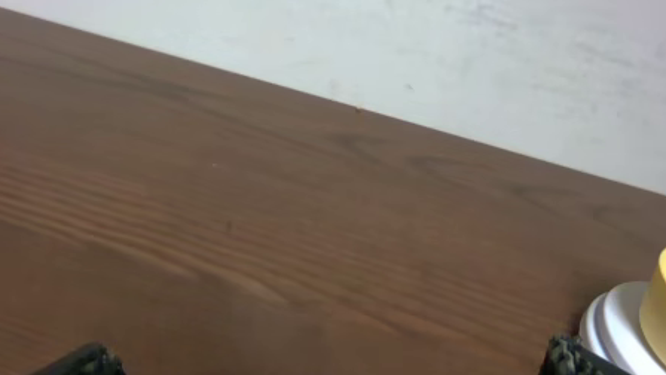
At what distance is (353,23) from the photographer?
55.6 cm

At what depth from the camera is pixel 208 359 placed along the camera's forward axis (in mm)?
264

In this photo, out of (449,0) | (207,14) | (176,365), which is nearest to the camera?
(176,365)

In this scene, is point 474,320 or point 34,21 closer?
point 474,320

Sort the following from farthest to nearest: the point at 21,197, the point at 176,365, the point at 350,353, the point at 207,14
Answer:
the point at 207,14, the point at 21,197, the point at 350,353, the point at 176,365

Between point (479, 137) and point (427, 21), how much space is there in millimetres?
158

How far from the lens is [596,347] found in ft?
1.027

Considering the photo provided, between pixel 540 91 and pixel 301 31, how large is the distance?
0.948 feet

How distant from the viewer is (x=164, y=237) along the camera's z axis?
1.100 ft

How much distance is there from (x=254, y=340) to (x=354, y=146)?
0.279 m

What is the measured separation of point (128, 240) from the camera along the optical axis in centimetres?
32.4

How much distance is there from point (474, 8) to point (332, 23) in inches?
6.24

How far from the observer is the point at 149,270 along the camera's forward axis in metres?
0.307

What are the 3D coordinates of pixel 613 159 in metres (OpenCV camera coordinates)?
(0.351, -0.034, 0.601)

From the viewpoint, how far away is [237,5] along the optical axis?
1.842 ft

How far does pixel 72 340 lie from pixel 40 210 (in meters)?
0.115

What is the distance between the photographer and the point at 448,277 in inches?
14.64

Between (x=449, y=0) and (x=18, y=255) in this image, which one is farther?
(x=449, y=0)

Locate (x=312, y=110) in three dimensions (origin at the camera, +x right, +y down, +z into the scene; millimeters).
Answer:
(-23, -89, 567)

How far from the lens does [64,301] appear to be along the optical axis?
272 mm

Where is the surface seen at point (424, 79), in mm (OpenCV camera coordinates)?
(109, -128, 579)

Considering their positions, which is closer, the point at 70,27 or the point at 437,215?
the point at 437,215

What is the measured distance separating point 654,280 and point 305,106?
393 mm
